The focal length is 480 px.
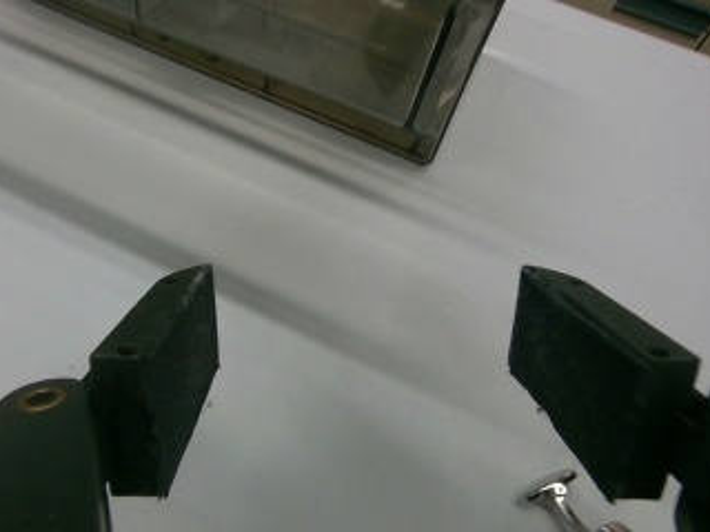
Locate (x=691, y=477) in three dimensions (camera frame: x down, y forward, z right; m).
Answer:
(0.028, 0.067, 0.045)

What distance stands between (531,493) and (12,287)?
15.7 centimetres

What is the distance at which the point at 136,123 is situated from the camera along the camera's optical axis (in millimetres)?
189

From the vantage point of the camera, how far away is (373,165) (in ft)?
0.677

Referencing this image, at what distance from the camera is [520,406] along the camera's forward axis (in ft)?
0.488

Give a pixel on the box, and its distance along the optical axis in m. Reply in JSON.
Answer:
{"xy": [298, 56], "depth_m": 0.199}

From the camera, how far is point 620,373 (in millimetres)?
73

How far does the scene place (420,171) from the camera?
210mm

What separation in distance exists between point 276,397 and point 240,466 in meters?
0.020

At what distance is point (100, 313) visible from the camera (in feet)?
0.443

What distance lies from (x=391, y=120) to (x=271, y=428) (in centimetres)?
13.3

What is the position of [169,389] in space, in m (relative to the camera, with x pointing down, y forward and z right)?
(0.019, 0.071, -0.028)

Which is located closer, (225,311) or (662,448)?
(662,448)

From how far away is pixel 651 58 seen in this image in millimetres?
348

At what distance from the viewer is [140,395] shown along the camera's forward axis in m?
0.063

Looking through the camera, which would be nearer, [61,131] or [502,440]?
[502,440]

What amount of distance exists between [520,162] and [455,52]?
75 mm

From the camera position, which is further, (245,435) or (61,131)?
(61,131)
